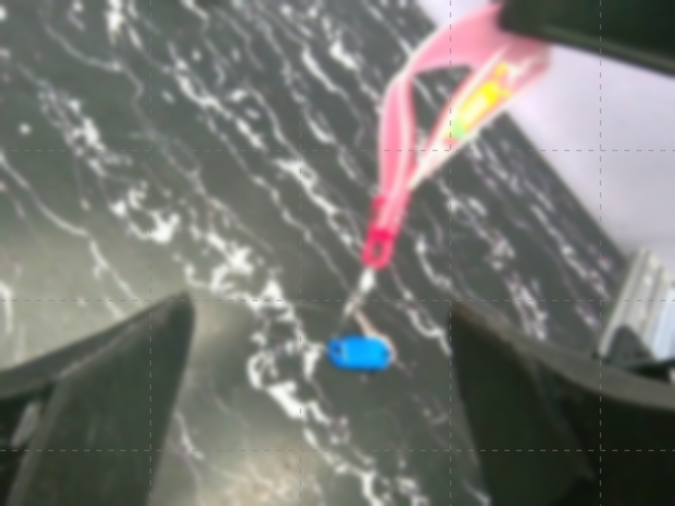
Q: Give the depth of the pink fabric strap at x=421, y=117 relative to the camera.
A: 51 centimetres
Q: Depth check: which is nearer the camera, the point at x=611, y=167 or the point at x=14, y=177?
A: the point at x=14, y=177
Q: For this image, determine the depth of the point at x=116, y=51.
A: 32 centimetres
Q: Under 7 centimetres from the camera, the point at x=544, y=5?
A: no
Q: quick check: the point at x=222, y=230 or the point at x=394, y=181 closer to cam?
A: the point at x=394, y=181
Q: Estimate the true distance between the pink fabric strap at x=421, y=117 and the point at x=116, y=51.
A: 32 centimetres
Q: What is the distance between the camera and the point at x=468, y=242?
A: 45 centimetres
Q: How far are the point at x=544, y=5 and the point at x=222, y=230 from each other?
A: 23 centimetres
